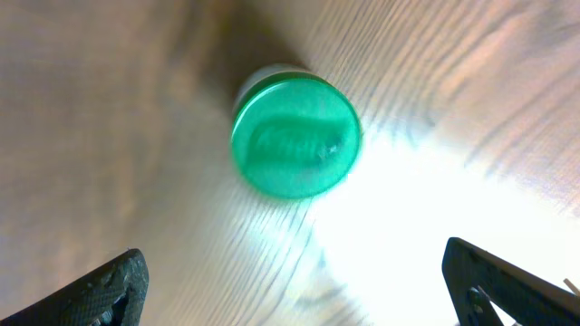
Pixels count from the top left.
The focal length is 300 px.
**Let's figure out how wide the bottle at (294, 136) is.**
2.6 in

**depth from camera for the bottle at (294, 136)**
5.8 in

